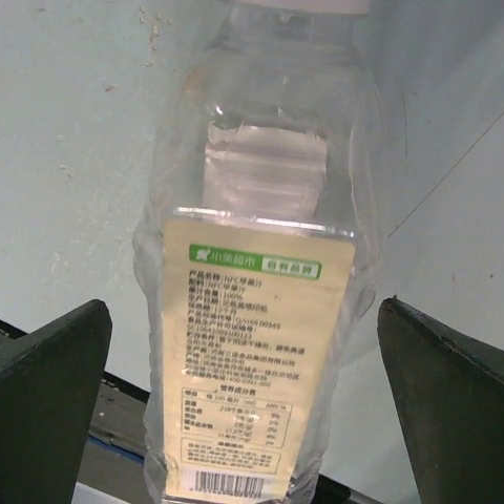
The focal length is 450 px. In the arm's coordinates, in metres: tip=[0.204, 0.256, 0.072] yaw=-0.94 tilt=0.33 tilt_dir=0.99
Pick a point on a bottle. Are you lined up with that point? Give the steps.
Bottle: pixel (257, 240)
Where the gripper would land: (242, 306)
Error right in the image ≈ 0.006 m
Error up in the image ≈ 0.032 m
Image right, in the arm's axes = (cos(yaw), sin(yaw)) = (cos(-0.94), sin(-0.94)) = (0.590, -0.808)
Image up, in the arm's axes = (-sin(yaw), cos(yaw)) = (0.808, 0.590)
Move = error right × image right + error up × image up = 0.006 × (0.590, -0.808) + 0.032 × (0.808, 0.590) = (0.029, 0.014) m
Target = tip + move = (0.204, 0.256) + (0.029, 0.014) = (0.233, 0.270) m
Length of the move = √(0.029² + 0.014²) = 0.032 m
Lined up (within 0.02 m)? 0.032 ≥ 0.02, so no
